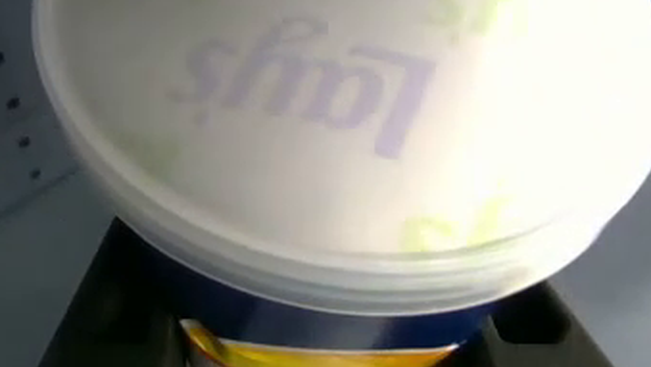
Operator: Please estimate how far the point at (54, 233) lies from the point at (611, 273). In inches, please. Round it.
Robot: 10 inches.
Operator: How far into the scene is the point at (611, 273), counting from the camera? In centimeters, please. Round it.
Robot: 31 centimeters.
